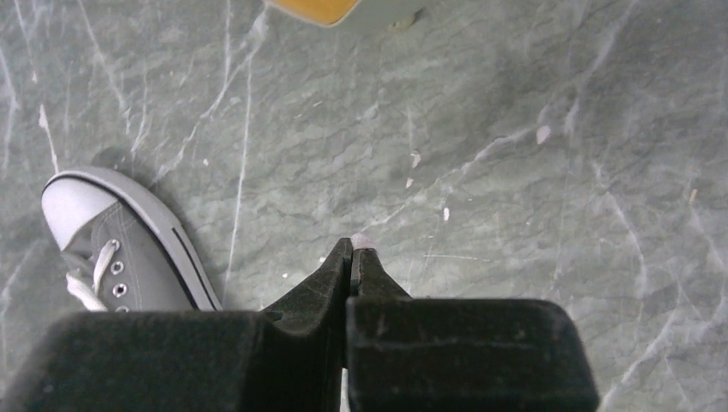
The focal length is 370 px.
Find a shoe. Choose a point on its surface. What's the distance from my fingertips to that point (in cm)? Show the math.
Where the fingertips would meet: pixel (356, 251), depth ≈ 14.9 cm
Shoe: pixel (127, 251), depth ≈ 27.0 cm
Ahead = object depth - fingertip depth = 27.0 - 14.9 = 12.1 cm
Right of the fingertips ≈ -17.2 cm
Down from the fingertips ≈ 1.6 cm
Straight-line distance = √(ahead² + right² + down²) = √(12.1² + (-17.2)² + 1.6²) = 21.1 cm
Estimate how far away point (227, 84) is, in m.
0.277
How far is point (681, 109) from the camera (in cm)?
20.2
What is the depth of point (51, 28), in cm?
31.9
